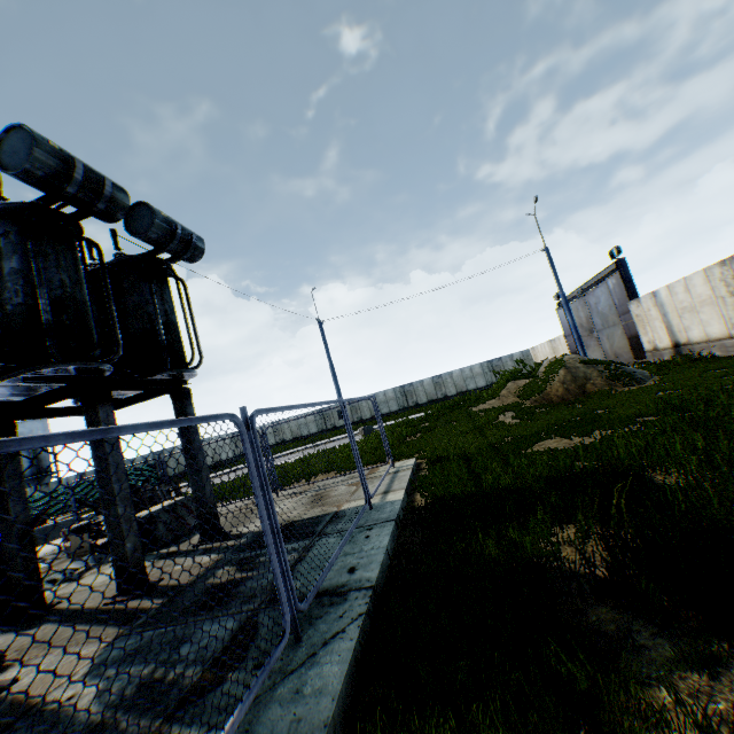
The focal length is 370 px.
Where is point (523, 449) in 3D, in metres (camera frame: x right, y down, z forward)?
(3.73, 1.95, 8.73)

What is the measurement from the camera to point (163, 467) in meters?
12.1

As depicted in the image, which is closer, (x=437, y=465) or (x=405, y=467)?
(x=437, y=465)

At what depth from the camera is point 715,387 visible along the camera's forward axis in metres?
8.86

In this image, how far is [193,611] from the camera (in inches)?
183

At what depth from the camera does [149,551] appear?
28.4 feet

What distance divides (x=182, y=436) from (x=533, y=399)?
12955 millimetres

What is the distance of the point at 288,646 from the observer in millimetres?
3338

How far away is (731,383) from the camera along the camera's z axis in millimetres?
8930

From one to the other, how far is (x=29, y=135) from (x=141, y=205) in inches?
94.8

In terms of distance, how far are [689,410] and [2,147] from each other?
1362cm

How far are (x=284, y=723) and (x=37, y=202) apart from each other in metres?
8.18

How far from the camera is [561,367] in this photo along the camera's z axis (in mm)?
15492

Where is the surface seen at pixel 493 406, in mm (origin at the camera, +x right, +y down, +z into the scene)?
(5253, 1640, 15211)

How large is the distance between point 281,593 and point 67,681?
2694 millimetres

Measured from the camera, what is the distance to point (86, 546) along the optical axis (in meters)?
9.06

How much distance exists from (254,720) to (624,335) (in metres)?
25.8

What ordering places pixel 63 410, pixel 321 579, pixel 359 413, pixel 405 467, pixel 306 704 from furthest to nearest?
pixel 359 413 > pixel 405 467 > pixel 63 410 > pixel 321 579 > pixel 306 704

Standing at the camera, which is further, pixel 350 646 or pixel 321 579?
pixel 321 579

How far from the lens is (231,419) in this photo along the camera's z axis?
11.0 feet

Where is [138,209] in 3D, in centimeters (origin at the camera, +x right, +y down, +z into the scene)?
(-503, -346, 806)

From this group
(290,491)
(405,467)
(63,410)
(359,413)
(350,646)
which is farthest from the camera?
(359,413)

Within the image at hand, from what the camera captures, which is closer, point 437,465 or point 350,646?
point 350,646
